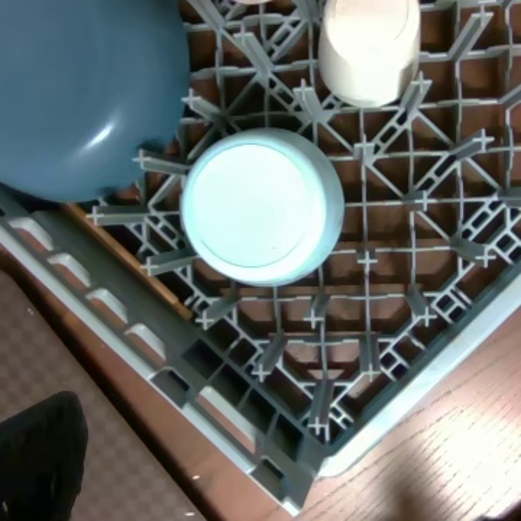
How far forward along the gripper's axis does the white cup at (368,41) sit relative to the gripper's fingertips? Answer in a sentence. Projected onto the approach axis, the distance from the fingertips to the white cup at (368,41) comes to 9.4 in.
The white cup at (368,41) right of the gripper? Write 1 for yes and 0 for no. 1
